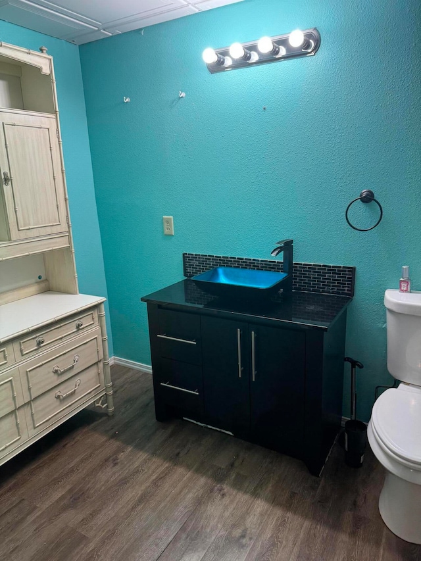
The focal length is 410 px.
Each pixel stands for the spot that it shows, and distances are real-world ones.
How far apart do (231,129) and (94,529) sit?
2017mm

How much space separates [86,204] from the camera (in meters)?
2.74

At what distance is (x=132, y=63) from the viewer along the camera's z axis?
2.44 m

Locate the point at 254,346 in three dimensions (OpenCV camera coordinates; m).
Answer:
(0.21, 0.31, 1.91)

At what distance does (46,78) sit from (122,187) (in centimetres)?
76

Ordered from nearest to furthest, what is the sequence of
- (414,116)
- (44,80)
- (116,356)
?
(414,116)
(44,80)
(116,356)

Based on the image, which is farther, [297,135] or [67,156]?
[67,156]

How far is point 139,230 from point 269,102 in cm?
114

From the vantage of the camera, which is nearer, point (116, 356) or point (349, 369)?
point (349, 369)

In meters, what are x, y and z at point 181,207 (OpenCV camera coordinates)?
(-0.18, -0.45, 2.50)

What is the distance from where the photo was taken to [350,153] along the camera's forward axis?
6.39 feet

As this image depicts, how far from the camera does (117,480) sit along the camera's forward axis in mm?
1932

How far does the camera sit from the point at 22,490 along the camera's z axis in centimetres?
188

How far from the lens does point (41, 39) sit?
233 centimetres

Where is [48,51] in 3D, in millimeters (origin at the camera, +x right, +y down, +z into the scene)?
(-945, -1334, 2373)

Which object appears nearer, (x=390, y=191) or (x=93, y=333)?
(x=390, y=191)

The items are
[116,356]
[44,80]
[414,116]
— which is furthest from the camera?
[116,356]

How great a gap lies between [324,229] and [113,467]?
5.24 ft

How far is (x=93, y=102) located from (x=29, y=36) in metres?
0.49

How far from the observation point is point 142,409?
2504 millimetres

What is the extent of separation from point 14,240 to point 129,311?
1.08m

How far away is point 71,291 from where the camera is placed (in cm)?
238

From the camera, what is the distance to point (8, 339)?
1.79 metres
